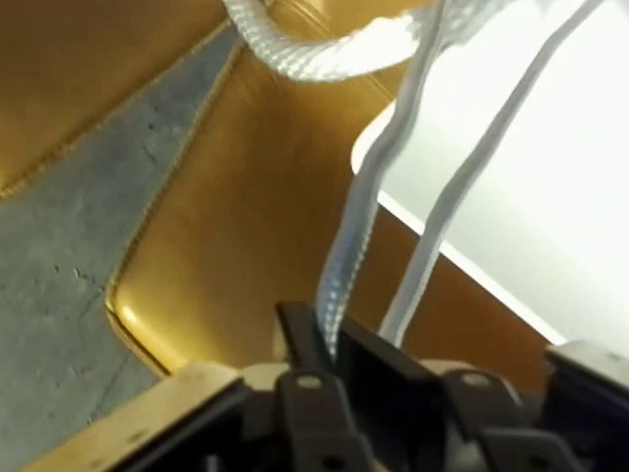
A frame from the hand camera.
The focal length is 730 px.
Operator: distance the point at x=161, y=417 and the point at x=198, y=243
Measure in cm.
Robot: Approximately 30.0cm
Operator: Please determine whether the point at x=161, y=417 is closer to the camera than the point at x=226, y=219.
Robot: Yes
Operator: Tell me how far into the scene the point at x=186, y=33 sits, measured from the camera. Measure in cm.
Robot: Approximately 42.6cm
